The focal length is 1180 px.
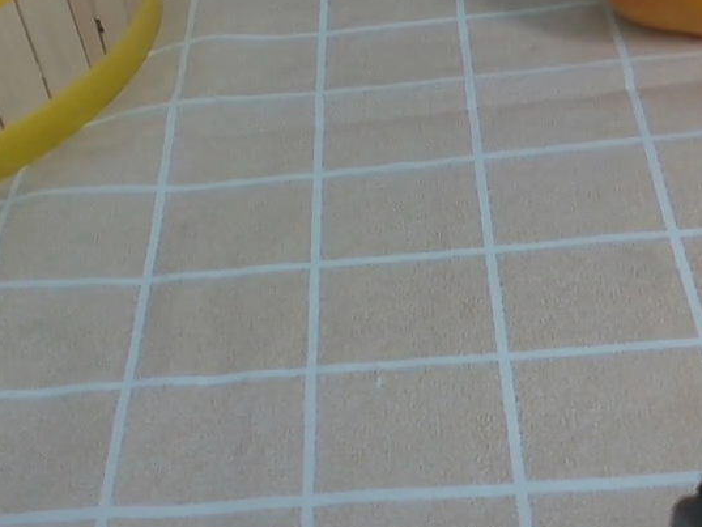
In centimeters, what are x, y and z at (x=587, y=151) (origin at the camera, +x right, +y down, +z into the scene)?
(6.9, -3.3, 35.1)

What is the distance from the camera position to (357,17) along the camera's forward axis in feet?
1.38

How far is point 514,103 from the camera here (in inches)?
14.61

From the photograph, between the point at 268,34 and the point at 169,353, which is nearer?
the point at 169,353

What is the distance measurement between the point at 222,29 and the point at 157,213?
10.0 cm

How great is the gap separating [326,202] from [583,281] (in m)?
0.08

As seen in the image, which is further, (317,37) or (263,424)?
(317,37)

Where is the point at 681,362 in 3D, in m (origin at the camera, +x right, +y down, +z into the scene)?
(0.079, 0.024, 0.288)

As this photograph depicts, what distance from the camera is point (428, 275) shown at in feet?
1.05

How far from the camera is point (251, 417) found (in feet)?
0.95

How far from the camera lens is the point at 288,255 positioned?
0.33 meters

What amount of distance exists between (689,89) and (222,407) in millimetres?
176

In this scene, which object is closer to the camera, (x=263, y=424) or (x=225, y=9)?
(x=263, y=424)

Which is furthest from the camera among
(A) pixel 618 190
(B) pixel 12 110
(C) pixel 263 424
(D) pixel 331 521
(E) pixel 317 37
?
(E) pixel 317 37

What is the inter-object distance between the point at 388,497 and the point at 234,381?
5.5 centimetres

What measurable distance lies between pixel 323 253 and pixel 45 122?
0.11 metres

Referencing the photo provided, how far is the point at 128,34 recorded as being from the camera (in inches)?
15.83

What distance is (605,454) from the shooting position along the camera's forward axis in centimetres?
27.0

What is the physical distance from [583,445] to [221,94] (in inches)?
7.19

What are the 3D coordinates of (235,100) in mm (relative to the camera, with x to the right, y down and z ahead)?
(-38, -54, 391)

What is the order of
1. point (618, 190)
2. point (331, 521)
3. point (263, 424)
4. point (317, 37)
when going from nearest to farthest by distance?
point (331, 521), point (263, 424), point (618, 190), point (317, 37)

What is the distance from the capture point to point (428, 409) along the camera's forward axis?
286mm

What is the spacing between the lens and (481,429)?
27.9 centimetres
